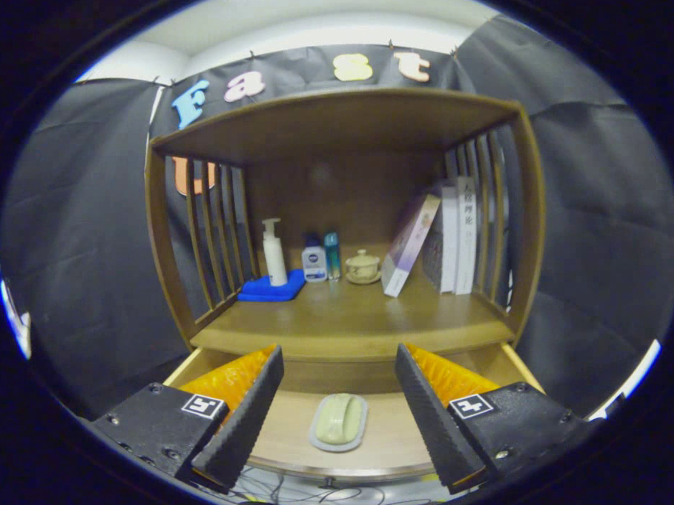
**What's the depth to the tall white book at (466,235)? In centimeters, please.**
39.8 cm, roughly.

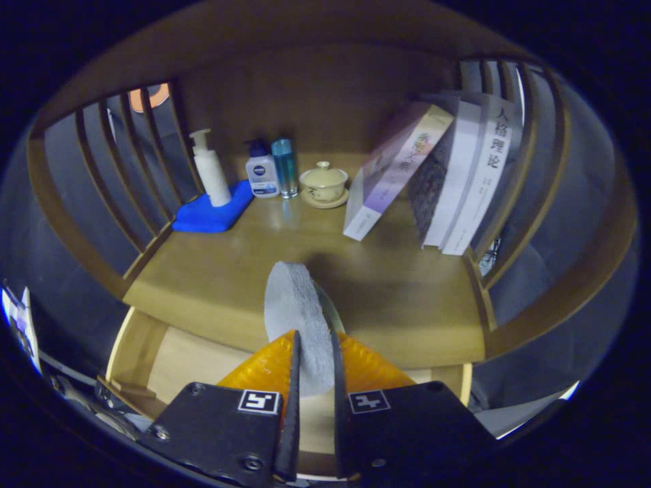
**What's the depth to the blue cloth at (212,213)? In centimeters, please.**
36.3 cm, roughly.

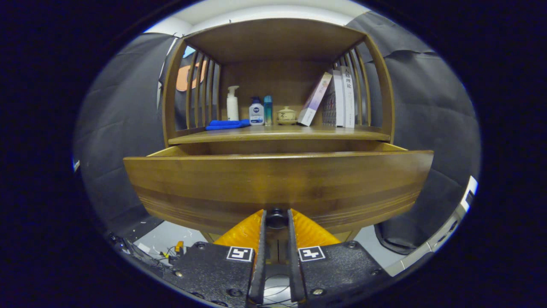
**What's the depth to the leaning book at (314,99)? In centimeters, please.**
41.0 cm, roughly.

